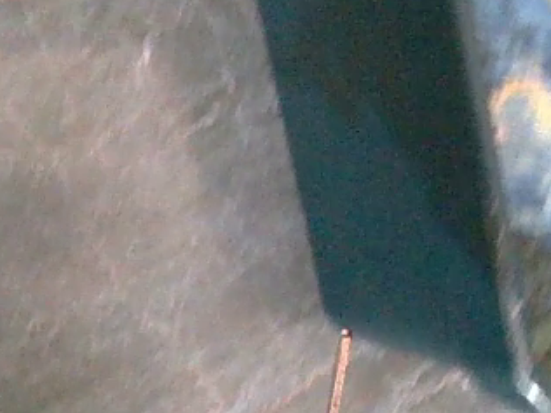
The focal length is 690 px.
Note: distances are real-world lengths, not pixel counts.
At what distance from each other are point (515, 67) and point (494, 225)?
23 mm

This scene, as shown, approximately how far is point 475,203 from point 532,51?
0.023m

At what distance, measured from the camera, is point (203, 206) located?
0.158 metres

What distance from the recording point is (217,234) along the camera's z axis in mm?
159

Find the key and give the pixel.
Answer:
(333, 405)

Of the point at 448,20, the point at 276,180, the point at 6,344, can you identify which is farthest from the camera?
the point at 276,180

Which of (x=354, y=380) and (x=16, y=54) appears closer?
(x=16, y=54)

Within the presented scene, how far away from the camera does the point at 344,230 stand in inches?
5.76

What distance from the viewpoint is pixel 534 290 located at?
98 mm

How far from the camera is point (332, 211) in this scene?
0.494 ft

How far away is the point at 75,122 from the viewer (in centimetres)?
14.8

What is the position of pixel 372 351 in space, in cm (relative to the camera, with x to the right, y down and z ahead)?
(2.5, 3.7, 17.2)

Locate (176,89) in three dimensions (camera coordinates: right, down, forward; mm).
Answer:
(-22, -26, 156)

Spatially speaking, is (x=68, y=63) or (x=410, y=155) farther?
(x=68, y=63)

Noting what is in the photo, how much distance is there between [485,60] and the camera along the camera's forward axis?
3.76 inches

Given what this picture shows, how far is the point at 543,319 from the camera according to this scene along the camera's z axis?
9.9 cm

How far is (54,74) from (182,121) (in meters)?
0.028

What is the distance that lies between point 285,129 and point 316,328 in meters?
0.049
